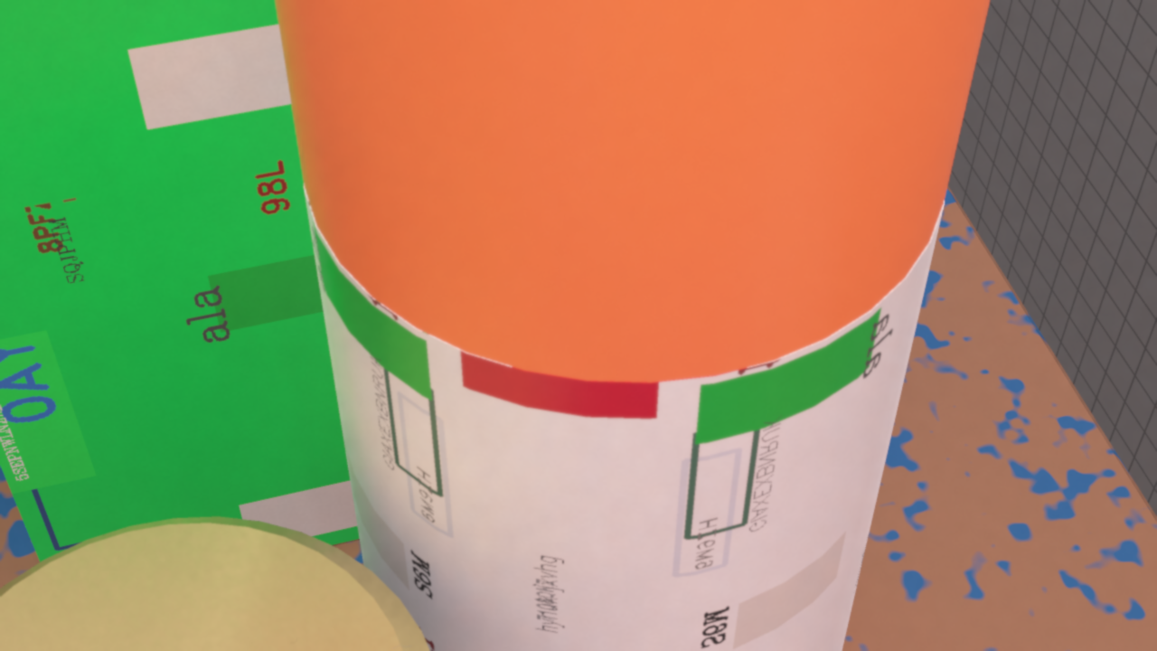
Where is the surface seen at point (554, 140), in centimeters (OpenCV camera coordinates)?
(-0.2, -1.9, 17.3)

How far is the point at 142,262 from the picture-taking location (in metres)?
0.294

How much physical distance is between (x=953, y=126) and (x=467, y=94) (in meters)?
0.063

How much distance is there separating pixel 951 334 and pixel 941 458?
4.0 centimetres

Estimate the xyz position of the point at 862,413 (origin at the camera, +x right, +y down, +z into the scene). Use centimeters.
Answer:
(3.9, 1.2, 22.6)

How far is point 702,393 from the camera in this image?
202 millimetres

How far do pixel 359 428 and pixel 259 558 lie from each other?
23mm

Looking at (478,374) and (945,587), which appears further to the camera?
(945,587)

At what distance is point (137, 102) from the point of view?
0.270 meters

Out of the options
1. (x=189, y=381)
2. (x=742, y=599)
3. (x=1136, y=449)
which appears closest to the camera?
(x=742, y=599)

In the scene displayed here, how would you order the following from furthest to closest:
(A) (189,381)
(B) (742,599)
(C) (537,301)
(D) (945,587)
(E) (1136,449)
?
(E) (1136,449) > (D) (945,587) > (A) (189,381) > (B) (742,599) > (C) (537,301)

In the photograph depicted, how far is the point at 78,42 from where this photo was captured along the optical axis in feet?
0.847

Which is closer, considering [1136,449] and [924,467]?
[924,467]

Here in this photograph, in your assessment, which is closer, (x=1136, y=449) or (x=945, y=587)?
(x=945, y=587)

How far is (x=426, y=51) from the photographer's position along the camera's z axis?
0.170 m

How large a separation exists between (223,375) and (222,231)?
0.038 metres

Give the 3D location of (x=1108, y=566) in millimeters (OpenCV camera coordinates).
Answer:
(117, 53, 368)

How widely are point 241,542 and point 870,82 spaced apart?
0.116 meters

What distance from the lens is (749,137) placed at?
173 millimetres

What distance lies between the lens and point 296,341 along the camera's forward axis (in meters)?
0.320

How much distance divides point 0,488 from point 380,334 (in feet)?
0.665

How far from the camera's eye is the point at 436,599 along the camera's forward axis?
251mm

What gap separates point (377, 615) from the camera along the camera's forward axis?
9.05 inches
